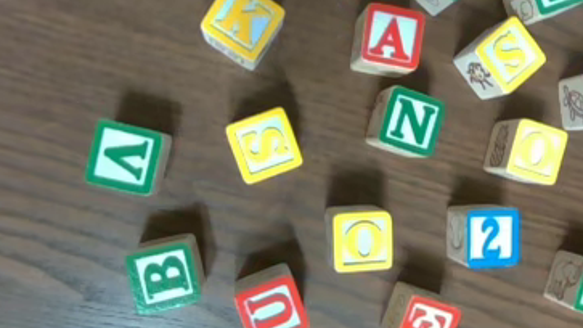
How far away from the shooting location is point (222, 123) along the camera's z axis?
0.927 feet

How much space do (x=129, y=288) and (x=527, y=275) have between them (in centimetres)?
22.7

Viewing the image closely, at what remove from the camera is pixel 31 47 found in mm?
274

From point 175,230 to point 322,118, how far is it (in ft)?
0.323

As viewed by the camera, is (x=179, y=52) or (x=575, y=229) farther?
(x=575, y=229)

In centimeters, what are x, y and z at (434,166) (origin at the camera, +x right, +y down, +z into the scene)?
(8.2, 0.1, 29.3)

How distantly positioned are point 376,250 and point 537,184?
11.4 centimetres

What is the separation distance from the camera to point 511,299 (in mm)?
298

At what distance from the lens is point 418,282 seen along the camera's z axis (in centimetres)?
29.3

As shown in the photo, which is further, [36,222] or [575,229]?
[575,229]

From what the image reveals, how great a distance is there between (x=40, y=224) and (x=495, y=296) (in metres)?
0.253

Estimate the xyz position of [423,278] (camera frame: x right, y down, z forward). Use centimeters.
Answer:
(7.6, 6.6, 29.3)

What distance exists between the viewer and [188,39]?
280 millimetres

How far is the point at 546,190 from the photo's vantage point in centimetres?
29.9

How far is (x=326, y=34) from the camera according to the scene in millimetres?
286

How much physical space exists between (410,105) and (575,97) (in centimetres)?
10.3

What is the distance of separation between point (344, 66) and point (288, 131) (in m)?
0.058

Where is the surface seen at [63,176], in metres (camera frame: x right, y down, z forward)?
(-0.115, 0.006, 0.277)

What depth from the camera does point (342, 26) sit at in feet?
0.942

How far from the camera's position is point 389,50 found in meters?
0.259

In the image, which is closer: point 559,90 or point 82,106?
point 82,106
